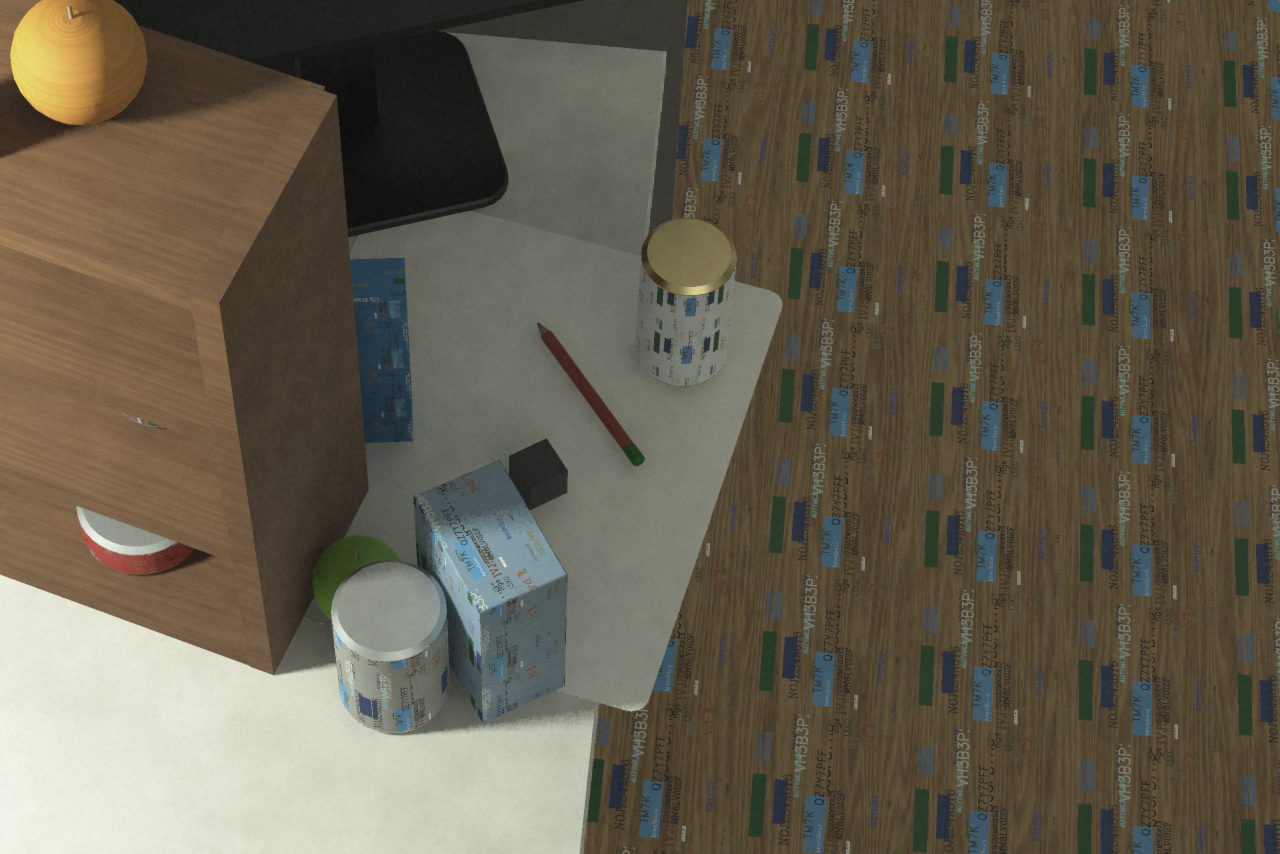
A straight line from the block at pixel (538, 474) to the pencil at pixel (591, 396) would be 0.3 ft long.
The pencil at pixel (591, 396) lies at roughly 7.1 ft from the camera.
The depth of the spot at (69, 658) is 6.7 ft.
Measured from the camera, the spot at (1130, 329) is 11.0 ft away.
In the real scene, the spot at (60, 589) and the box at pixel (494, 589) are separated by 1.1 ft, point to point.
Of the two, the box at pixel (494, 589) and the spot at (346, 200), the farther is the spot at (346, 200).
